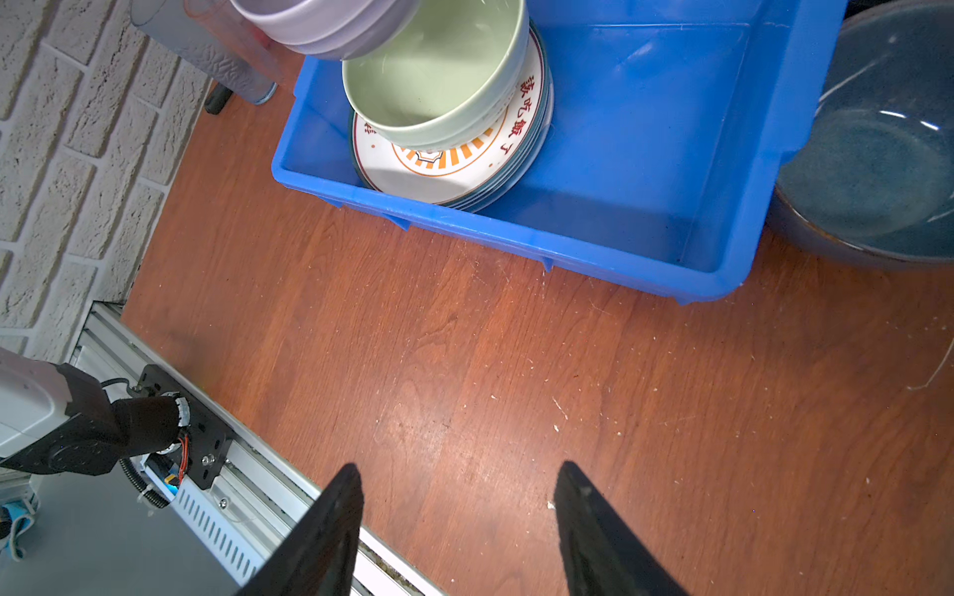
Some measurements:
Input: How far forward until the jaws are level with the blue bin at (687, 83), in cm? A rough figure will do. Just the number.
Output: 26
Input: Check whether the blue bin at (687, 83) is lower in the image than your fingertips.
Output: no
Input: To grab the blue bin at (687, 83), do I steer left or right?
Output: right
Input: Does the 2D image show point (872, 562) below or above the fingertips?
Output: below
